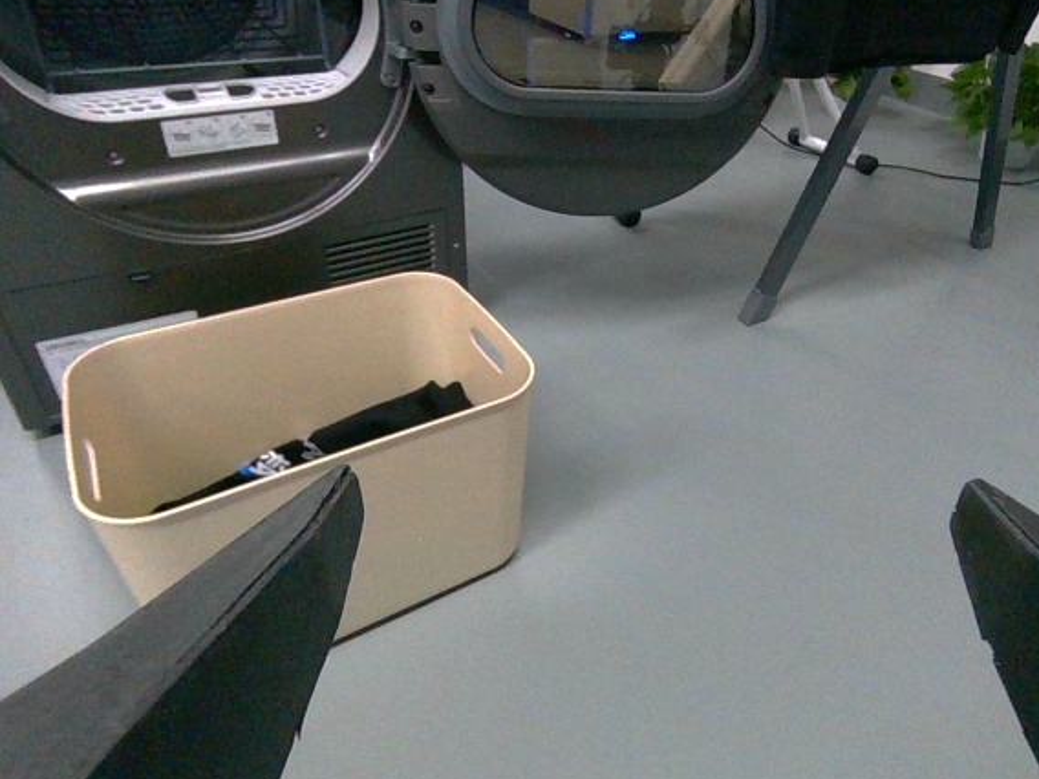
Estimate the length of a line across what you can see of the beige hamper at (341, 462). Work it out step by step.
Actual size: about 32.9 cm
Edges: (88, 521), (527, 420)
Size in pixels = sqrt((527 - 88)^2 + (521 - 420)^2) = 450 px
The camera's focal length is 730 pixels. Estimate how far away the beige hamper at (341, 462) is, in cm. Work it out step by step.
Distance = focal length * actual size / size in pixels = 730 * 32.9 / 450 = 53.4 cm
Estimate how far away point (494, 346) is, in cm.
75.8
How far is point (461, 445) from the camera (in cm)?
61.7
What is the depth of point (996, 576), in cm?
9.0
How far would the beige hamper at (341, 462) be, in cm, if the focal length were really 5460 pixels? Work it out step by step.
Distance = focal length * actual size / size in pixels = 5460 * 32.9 / 450 = 399.2 cm
